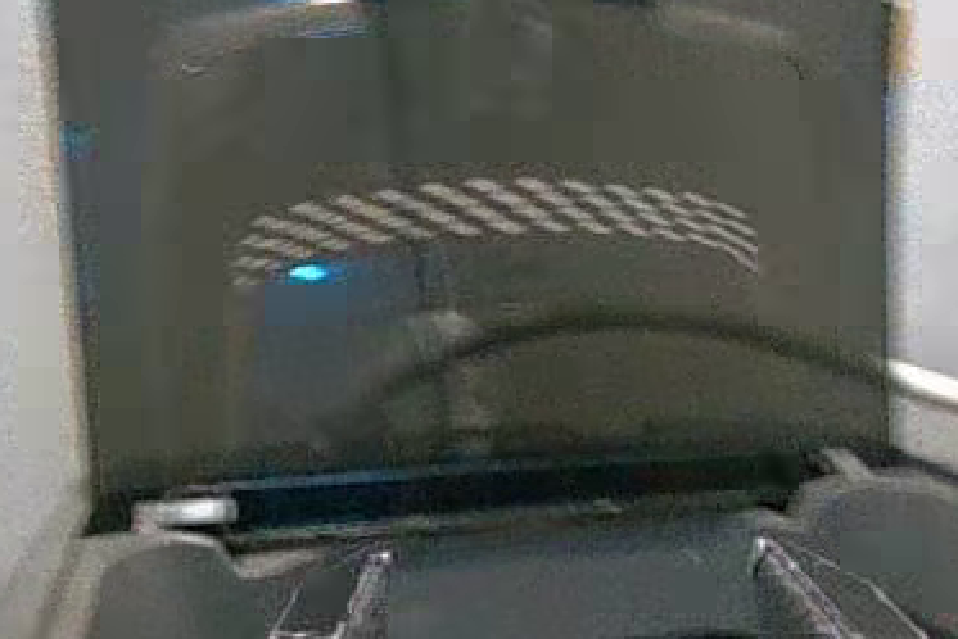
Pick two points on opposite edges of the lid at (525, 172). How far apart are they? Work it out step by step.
Physical size ≈ 40.8 cm
Opposite edges: (71, 204), (884, 147)
Apparent size = sqrt((884 - 71)^2 + (204 - 147)^2) = 815 px
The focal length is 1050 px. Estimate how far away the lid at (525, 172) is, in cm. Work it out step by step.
Depth = focal length * physical size / apparent size = 1050 * 40.8 / 815 = 52.6 cm
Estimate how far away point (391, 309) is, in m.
0.517
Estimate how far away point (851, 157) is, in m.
0.549
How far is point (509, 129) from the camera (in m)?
0.507
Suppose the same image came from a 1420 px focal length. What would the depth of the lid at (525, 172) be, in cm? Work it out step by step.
Depth = focal length * physical size / apparent size = 1420 * 40.8 / 815 = 71.1 cm
